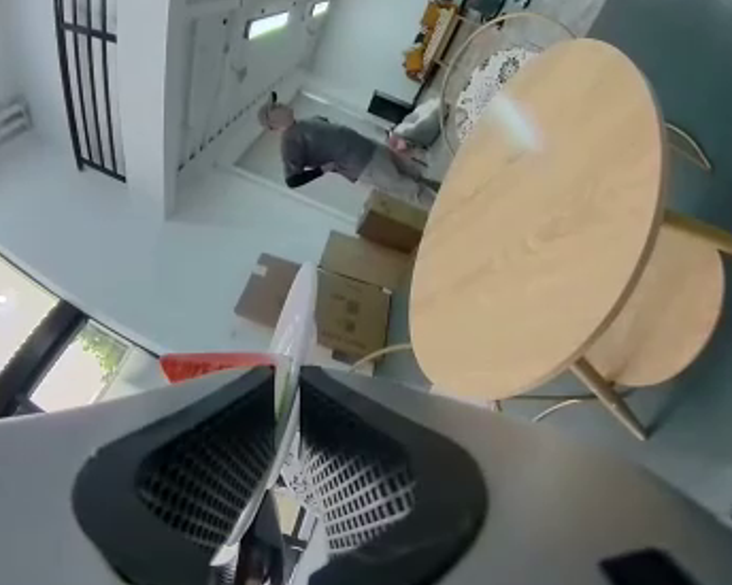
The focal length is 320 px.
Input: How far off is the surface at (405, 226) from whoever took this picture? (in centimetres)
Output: 341
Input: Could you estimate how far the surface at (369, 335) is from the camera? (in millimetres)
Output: 2743
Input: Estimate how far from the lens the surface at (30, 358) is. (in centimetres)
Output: 179
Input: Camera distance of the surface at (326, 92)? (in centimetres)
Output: 527
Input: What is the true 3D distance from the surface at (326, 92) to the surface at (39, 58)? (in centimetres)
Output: 478
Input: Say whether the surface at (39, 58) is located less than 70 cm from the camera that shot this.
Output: nope
